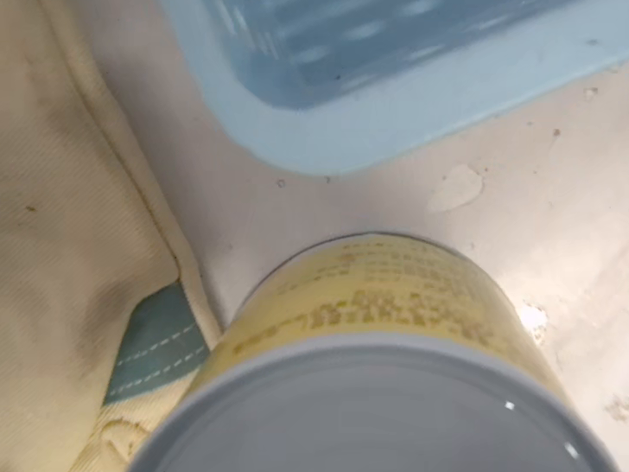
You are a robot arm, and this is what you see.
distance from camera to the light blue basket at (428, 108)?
about 8.6 cm
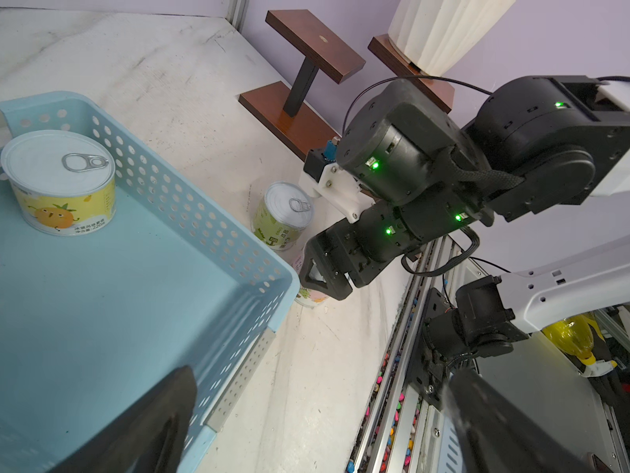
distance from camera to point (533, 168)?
about 16.4 cm
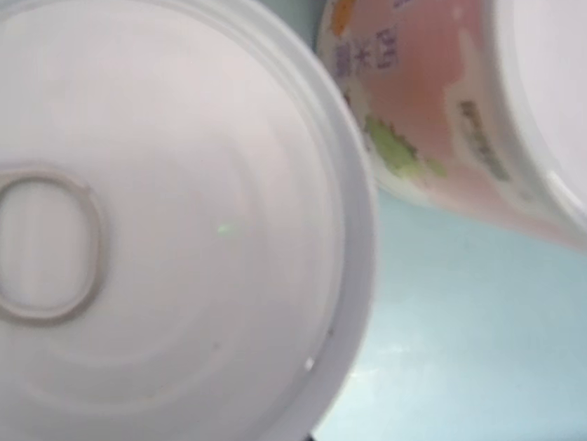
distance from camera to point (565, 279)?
about 16.0 cm
